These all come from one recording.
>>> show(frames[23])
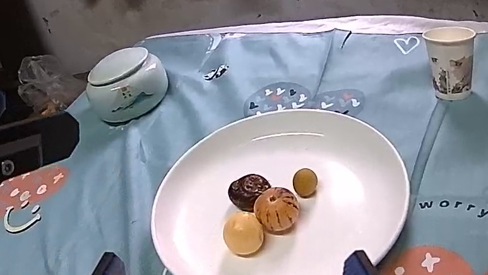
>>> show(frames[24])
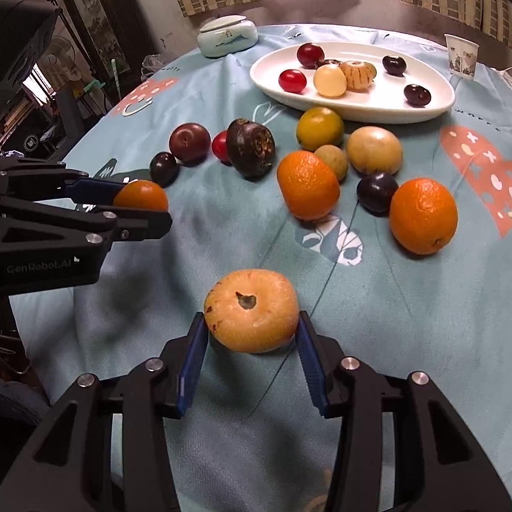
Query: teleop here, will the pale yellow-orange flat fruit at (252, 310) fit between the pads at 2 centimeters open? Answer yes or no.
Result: no
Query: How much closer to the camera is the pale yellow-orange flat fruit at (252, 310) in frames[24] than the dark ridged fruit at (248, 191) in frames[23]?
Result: 28.4 centimeters
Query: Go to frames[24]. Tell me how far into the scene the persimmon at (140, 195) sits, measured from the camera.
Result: 13.6 centimeters
